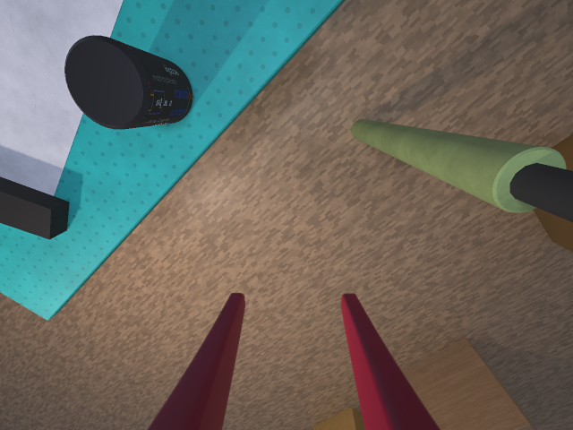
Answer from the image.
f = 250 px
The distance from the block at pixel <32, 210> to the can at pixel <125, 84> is 10.9 inches.
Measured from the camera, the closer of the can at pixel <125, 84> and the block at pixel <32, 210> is the can.
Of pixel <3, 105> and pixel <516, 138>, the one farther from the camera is pixel <516, 138>.
